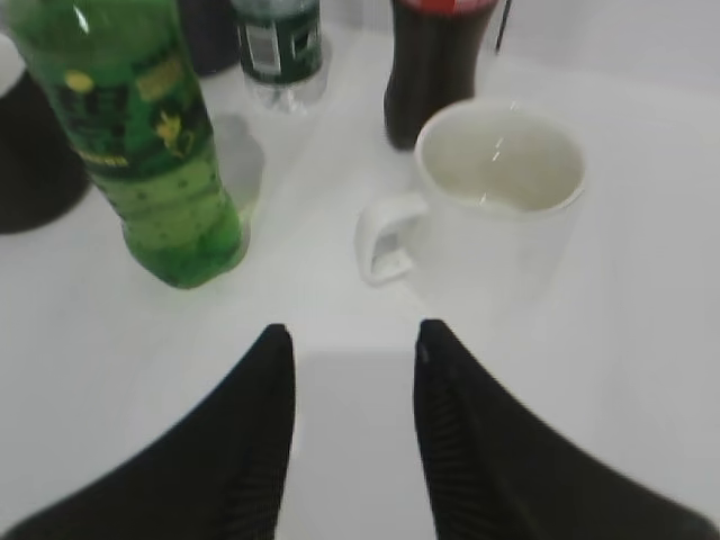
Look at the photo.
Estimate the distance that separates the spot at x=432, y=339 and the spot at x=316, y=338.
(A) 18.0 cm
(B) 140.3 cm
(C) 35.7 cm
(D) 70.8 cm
A
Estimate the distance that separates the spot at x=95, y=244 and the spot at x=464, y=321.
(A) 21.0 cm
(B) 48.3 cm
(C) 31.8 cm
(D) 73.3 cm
A
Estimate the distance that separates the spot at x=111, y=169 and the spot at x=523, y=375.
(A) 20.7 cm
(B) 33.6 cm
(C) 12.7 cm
A
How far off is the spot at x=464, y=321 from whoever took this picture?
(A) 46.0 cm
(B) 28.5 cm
B
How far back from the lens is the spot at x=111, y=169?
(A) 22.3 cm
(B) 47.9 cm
A
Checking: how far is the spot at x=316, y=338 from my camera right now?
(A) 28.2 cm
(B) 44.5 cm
A
